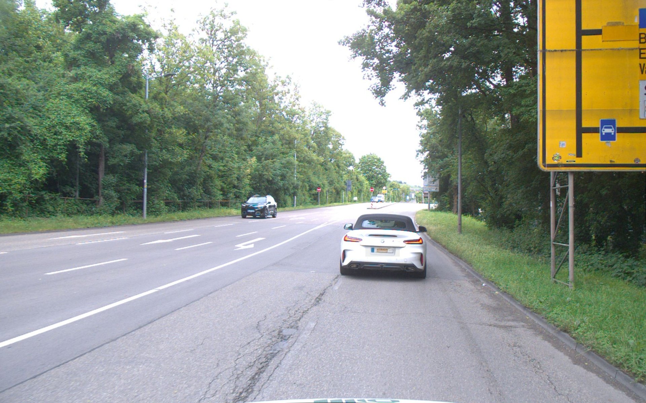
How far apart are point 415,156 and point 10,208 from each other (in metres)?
46.3

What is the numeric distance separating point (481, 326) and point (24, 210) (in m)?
20.7

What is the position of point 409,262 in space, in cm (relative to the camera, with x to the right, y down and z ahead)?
(159, 120, 1061)

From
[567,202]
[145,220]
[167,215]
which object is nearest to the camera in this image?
[567,202]

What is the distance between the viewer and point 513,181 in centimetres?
1708

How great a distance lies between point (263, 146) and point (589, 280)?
48.2m

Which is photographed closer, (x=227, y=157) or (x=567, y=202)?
(x=567, y=202)

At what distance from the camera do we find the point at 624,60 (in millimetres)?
11191

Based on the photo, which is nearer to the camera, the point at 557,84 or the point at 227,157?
the point at 557,84

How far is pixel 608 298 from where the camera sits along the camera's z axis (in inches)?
290

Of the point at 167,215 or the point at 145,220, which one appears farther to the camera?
the point at 167,215

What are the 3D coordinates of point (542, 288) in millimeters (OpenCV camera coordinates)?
(3340, 1352, 8482)

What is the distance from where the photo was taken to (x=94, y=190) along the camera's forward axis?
2734 centimetres

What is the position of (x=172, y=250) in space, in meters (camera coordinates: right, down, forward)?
(-4.72, 1.50, 16.44)

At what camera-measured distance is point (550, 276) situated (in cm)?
1045

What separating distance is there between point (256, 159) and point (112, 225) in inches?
1260

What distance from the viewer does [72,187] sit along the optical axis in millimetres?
26560

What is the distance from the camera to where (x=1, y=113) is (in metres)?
20.5

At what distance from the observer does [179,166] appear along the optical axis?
33678mm

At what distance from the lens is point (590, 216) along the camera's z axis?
45.8 feet

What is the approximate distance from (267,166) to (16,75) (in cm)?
2906

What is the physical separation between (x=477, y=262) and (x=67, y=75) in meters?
19.9

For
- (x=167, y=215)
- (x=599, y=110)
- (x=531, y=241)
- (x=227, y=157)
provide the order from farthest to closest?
(x=227, y=157), (x=167, y=215), (x=531, y=241), (x=599, y=110)
